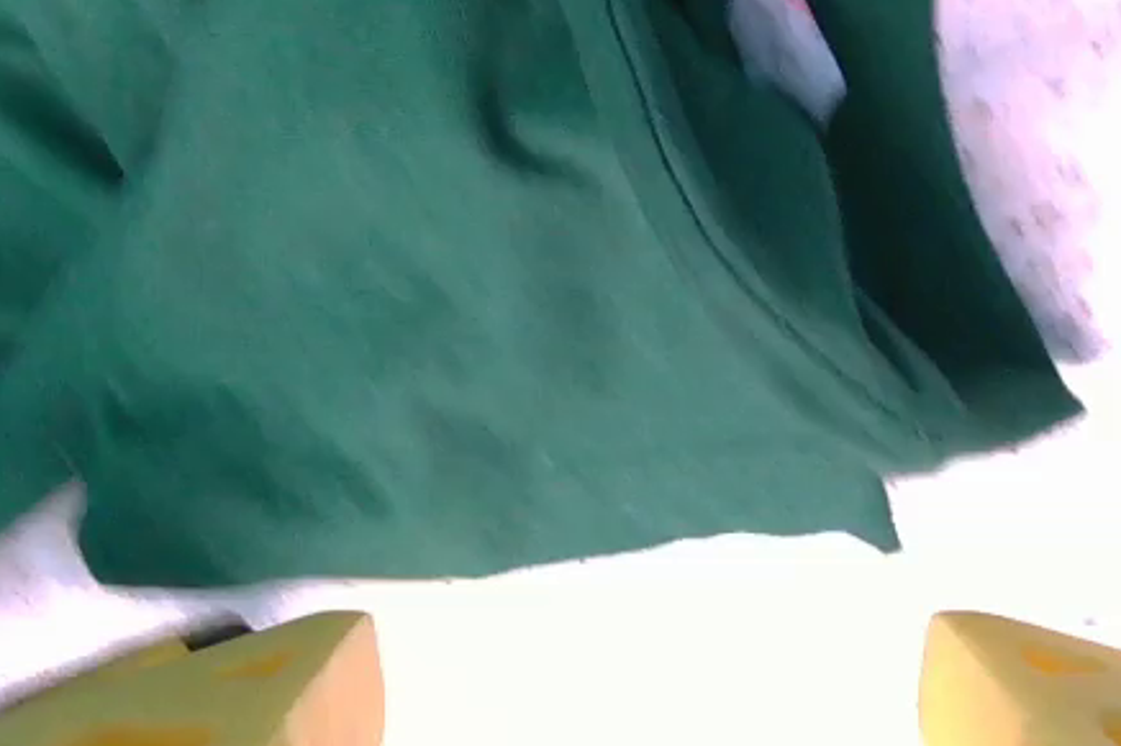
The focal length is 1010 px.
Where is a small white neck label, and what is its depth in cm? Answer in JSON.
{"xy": [781, 16], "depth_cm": 15.9}
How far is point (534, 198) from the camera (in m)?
0.17
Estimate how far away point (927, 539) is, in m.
0.18
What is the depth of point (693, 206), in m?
0.14
